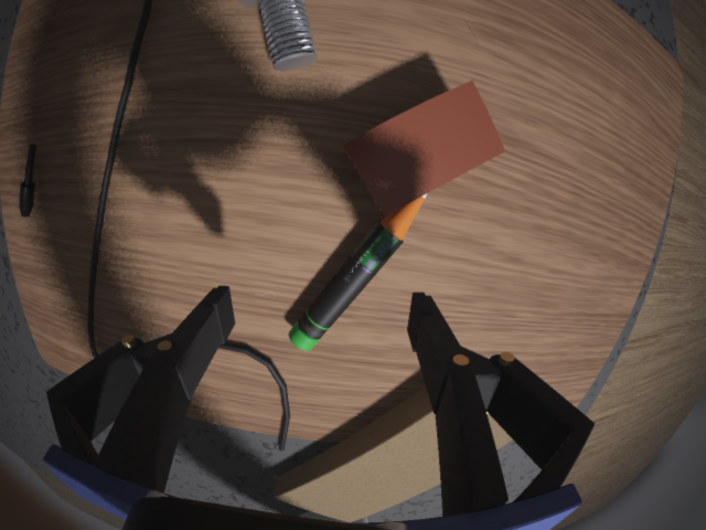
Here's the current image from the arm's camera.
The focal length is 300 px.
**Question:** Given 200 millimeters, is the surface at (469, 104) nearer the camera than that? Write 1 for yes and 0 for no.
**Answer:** 1

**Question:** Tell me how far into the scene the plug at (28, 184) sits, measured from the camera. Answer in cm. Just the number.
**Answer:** 12.2

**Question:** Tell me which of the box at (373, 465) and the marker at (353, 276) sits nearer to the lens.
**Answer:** marker

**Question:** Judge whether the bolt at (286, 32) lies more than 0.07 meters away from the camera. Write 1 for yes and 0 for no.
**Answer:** 1

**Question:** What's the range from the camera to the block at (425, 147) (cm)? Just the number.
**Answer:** 11.1

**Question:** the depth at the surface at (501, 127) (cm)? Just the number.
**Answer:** 13.7

